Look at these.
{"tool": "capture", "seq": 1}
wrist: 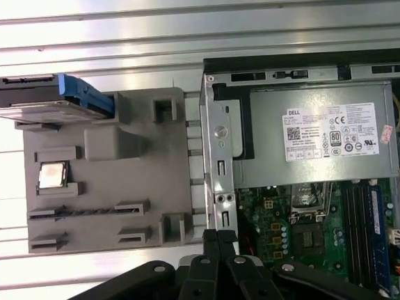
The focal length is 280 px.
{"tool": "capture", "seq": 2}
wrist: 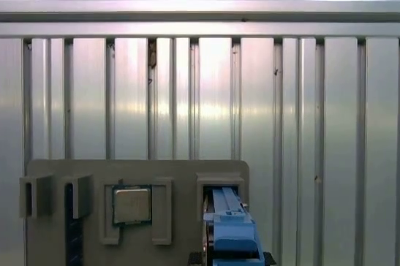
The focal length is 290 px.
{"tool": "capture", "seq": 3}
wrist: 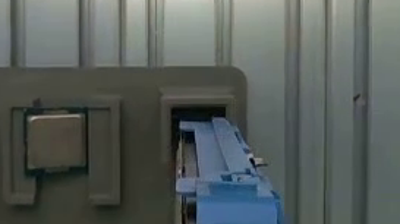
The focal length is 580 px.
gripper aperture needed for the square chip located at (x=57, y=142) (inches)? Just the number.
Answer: 1.3
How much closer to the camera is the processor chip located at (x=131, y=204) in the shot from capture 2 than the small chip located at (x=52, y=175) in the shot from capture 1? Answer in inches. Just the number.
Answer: 3.7
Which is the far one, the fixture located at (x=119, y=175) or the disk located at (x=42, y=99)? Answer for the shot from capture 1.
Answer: fixture
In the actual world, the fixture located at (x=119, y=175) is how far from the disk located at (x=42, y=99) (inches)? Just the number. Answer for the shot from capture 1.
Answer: 6.6
